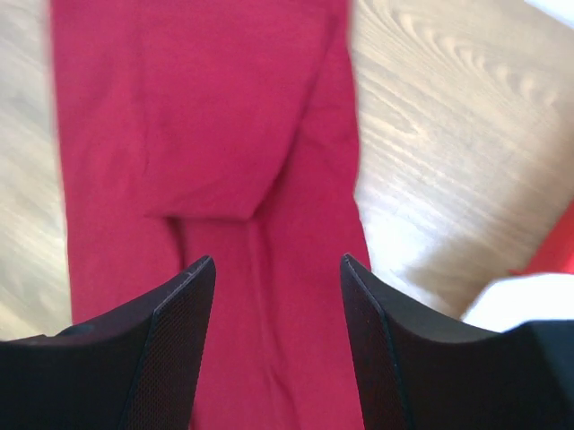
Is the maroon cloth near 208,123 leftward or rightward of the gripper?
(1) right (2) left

(2)

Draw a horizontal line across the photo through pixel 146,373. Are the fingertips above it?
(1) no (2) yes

(2)

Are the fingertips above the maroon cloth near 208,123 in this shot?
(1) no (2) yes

(1)

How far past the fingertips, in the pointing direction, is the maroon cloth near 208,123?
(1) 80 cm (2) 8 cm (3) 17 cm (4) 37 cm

(3)

